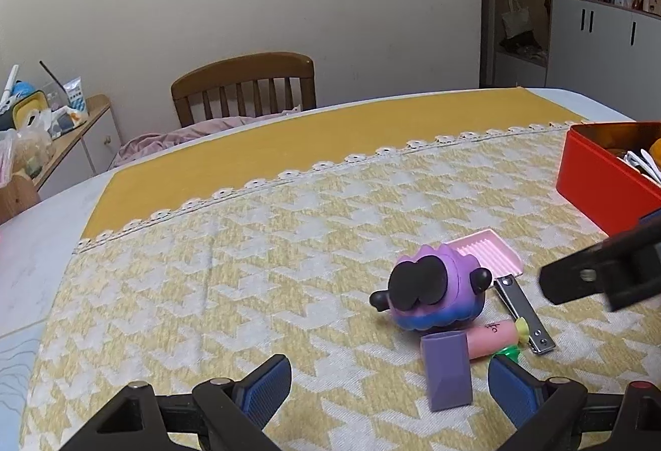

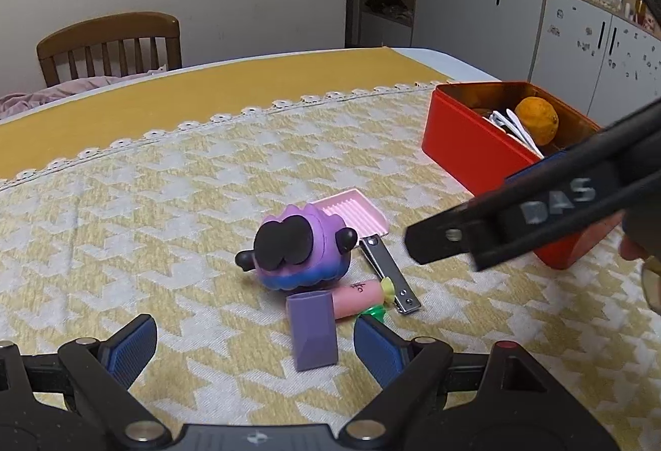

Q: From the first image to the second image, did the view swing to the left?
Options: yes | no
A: no
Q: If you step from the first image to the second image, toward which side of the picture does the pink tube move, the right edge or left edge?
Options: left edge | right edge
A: left edge
